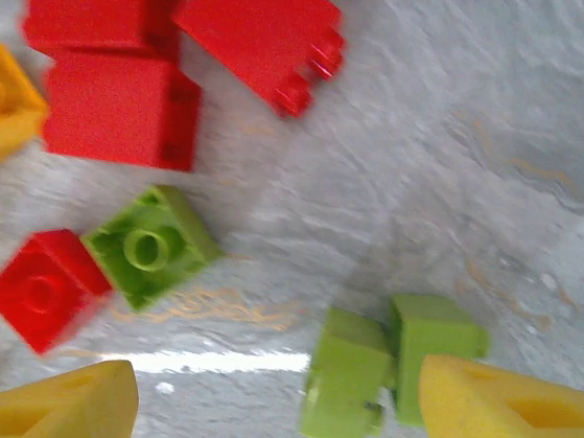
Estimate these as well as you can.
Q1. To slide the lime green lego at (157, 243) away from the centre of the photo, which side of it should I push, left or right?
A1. right

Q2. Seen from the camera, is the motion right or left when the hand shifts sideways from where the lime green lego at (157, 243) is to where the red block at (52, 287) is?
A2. left

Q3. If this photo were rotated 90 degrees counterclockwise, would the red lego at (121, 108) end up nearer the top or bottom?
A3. bottom

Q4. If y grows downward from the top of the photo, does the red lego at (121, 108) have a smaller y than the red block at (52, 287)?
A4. yes

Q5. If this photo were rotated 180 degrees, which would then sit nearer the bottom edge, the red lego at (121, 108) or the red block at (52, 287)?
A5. the red lego

